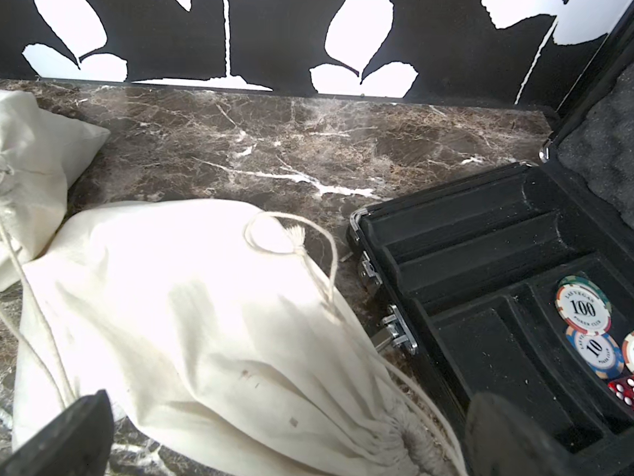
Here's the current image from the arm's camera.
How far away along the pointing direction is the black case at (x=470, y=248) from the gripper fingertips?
About 8 in.
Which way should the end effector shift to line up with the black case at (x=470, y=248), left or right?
Right.
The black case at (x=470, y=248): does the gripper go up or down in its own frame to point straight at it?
Down.
